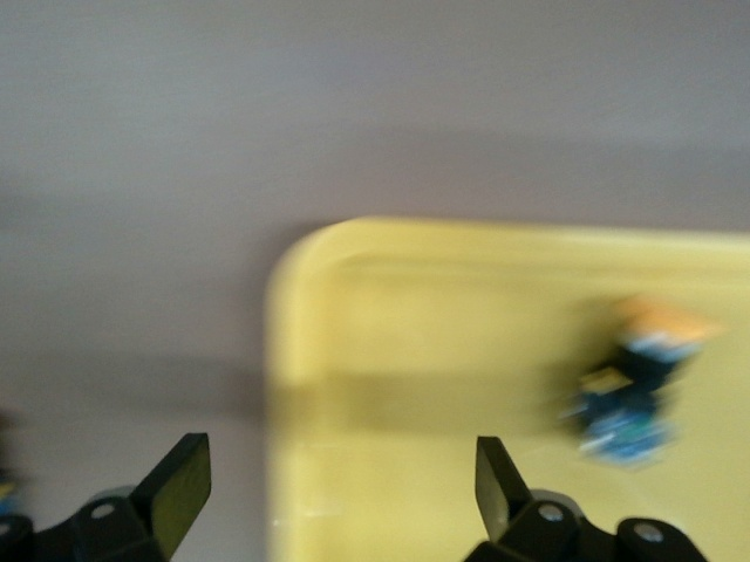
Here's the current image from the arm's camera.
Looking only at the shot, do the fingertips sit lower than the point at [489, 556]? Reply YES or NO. NO
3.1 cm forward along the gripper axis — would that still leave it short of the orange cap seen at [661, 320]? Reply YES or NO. YES
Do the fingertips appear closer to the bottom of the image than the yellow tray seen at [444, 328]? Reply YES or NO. YES
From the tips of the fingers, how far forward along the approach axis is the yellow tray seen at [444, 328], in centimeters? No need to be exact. 7 cm
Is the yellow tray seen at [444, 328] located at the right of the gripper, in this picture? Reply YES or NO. YES
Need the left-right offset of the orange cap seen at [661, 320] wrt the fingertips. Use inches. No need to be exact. right by 6 in
